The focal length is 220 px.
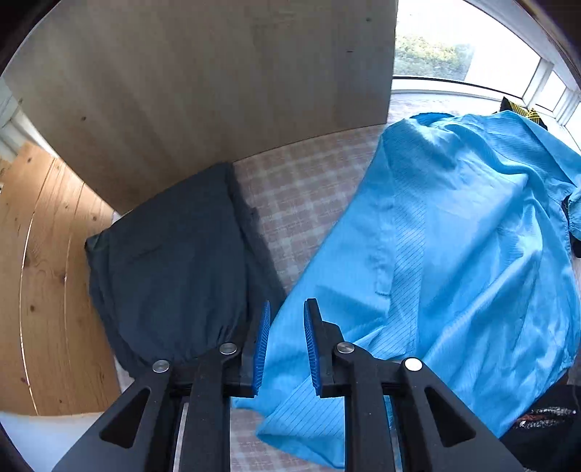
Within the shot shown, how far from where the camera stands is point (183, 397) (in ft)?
0.210

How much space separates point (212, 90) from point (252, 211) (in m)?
0.198

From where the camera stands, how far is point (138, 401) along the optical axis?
0.050m

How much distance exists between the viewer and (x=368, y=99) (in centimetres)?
31.4

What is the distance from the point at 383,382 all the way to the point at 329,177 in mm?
333

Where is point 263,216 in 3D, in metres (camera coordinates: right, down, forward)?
(-0.037, -0.044, 0.344)

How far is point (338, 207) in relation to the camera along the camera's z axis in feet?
1.098

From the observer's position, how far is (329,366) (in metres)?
0.073

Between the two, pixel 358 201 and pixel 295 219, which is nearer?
pixel 358 201

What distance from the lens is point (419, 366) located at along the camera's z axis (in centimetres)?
6.4

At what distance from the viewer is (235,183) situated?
31.8 cm

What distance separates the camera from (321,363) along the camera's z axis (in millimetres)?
74

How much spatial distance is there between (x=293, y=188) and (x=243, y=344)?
0.302 metres

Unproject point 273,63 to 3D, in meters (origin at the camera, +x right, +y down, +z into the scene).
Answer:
(-0.019, -0.250, 0.232)

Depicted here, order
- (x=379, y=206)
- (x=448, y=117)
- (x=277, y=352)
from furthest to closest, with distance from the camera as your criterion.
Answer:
1. (x=448, y=117)
2. (x=379, y=206)
3. (x=277, y=352)

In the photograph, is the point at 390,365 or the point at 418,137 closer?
the point at 390,365

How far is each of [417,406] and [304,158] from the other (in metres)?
0.384

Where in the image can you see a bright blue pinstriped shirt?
[454, 254]
